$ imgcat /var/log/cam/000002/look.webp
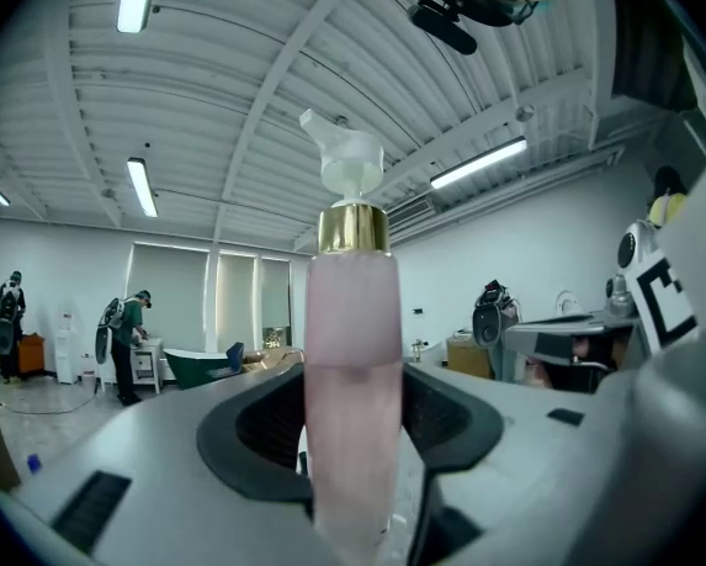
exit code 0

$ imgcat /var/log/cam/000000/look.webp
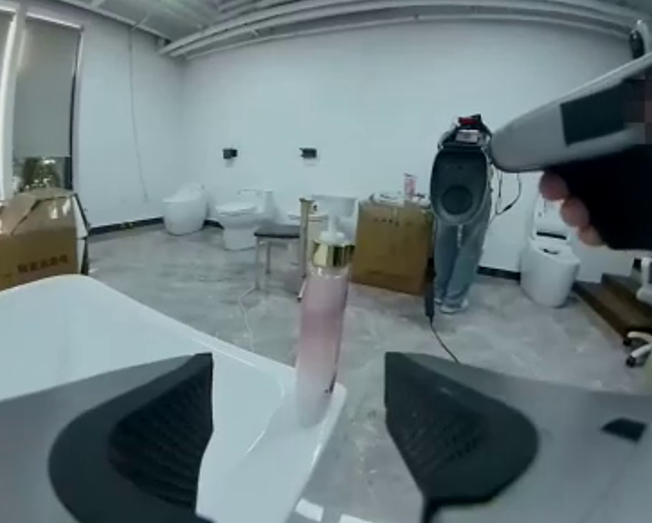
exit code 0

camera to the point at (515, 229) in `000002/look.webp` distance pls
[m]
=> Close to 2.38 metres.
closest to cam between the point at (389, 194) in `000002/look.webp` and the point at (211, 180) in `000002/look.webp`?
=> The point at (211, 180) in `000002/look.webp` is the nearer one.
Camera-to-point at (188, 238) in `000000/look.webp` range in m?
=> Roughly 3.16 metres from the viewpoint.
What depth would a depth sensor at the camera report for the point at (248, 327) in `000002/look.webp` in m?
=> 3.82 metres.
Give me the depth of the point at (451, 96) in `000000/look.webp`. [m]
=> 2.29 metres, roughly.
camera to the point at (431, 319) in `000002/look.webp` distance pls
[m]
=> Roughly 3.51 metres from the viewpoint.
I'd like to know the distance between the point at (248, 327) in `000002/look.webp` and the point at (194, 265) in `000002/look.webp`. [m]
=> Estimated: 1.77 metres.
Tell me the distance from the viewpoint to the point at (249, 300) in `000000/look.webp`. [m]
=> Roughly 1.84 metres.
